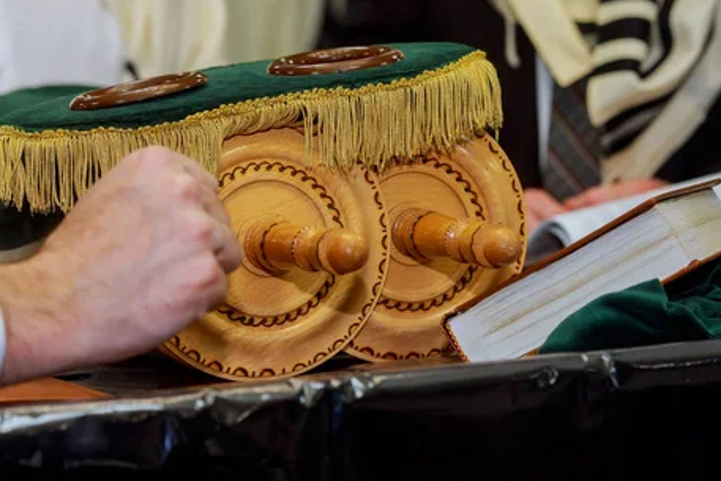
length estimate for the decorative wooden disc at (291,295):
0.18 meters.
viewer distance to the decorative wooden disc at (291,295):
1.32 meters.
